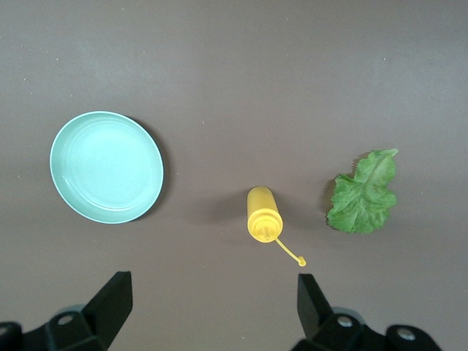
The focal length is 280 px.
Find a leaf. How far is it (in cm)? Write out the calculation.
Position in the image: (363, 200)
Edges: (334, 189), (390, 191)
Apparent span = sqrt((390 - 334)^2 + (191 - 189)^2) = 56 px
Actual span ≈ 9.2 cm
Depth = focal length * actual span / apparent span = 280 * 9.2 / 56 = 46.0 cm
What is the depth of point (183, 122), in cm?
49.1
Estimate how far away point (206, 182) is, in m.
0.513
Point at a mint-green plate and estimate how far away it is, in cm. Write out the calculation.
Position in the image: (107, 172)
Edges: (64, 125), (147, 208)
Apparent span = sqrt((147 - 64)^2 + (208 - 125)^2) = 117 px
Actual span ≈ 19.8 cm
Depth = focal length * actual span / apparent span = 280 * 19.8 / 117 = 47.4 cm
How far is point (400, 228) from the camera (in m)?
0.523
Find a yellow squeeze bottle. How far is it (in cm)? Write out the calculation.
Position in the image: (265, 222)
Edges: (255, 238), (282, 225)
Apparent span = sqrt((282 - 255)^2 + (238 - 225)^2) = 30 px
Actual span ≈ 4.0 cm
Depth = focal length * actual span / apparent span = 280 * 4.0 / 30 = 37.3 cm
